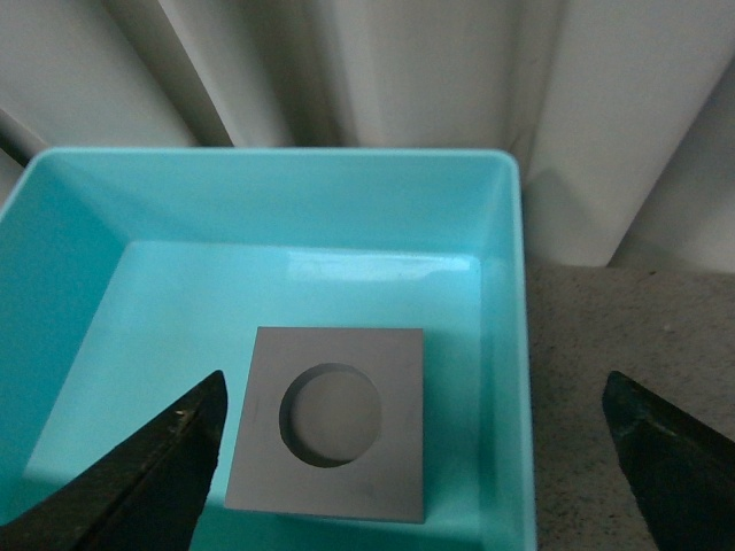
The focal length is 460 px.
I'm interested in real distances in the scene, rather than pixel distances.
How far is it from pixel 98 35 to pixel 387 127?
0.530ft

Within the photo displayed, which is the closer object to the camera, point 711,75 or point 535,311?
point 711,75

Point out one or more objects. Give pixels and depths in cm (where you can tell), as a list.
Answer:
- round-recess cube (326, 432): 22.7 cm
- box (505, 343)

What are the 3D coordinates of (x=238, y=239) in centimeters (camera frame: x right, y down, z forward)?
(-10.5, -3.4, 36.9)

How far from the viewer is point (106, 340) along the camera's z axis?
34.6 cm

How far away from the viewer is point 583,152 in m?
0.253

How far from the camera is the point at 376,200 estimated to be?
0.307 meters

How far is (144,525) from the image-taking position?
6.9 centimetres

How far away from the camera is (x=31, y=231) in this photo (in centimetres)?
30.4

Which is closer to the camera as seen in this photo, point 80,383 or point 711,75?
point 711,75

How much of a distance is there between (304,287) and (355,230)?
58 mm

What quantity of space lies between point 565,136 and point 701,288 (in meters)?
0.162

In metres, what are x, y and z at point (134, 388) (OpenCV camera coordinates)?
(-0.167, 0.077, 0.325)

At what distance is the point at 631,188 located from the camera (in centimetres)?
26.2

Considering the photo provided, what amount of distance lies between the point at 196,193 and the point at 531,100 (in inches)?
9.07

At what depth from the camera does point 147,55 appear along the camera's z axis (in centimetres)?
26.1

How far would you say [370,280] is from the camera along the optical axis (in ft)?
1.132

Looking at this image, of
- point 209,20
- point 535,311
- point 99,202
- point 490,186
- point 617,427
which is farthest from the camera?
point 99,202
